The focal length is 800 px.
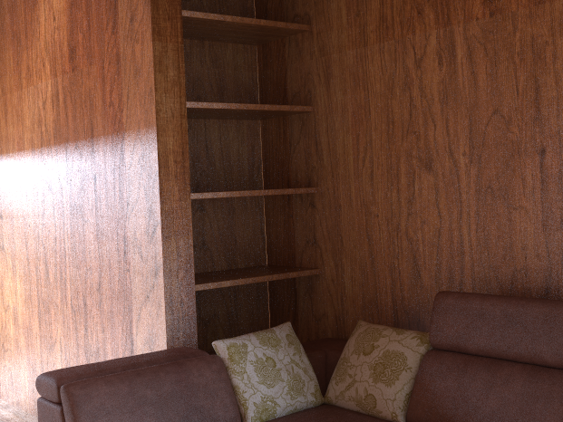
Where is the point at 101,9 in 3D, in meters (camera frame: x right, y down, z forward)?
(-0.80, -0.89, 3.53)

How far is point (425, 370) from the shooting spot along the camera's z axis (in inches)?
113

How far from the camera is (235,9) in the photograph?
3.97 meters

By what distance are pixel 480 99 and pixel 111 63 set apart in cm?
158

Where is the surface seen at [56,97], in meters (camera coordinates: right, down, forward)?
(-1.11, -0.56, 3.95)

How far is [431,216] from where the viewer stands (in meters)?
3.21

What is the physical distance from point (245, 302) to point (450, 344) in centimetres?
138

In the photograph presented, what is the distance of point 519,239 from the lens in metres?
2.90

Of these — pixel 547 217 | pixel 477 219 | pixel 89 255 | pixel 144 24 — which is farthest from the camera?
pixel 89 255

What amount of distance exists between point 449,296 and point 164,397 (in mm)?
1066

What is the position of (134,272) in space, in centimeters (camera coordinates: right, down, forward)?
(-62, 26, 341)

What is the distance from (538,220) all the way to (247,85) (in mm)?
1727

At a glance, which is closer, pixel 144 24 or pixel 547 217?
pixel 547 217

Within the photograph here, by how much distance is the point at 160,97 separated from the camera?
3.22 metres

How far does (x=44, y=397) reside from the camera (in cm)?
278

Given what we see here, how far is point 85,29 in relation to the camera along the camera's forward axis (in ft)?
12.0

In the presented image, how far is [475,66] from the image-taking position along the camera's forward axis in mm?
3003

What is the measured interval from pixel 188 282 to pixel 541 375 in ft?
4.71

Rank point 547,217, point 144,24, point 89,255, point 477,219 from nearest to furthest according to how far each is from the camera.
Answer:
point 547,217
point 477,219
point 144,24
point 89,255

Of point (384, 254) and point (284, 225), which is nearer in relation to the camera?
point (384, 254)

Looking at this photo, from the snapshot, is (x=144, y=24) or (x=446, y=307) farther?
(x=144, y=24)

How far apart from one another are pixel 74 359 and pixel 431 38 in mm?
2264

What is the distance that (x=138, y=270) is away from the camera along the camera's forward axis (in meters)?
3.38
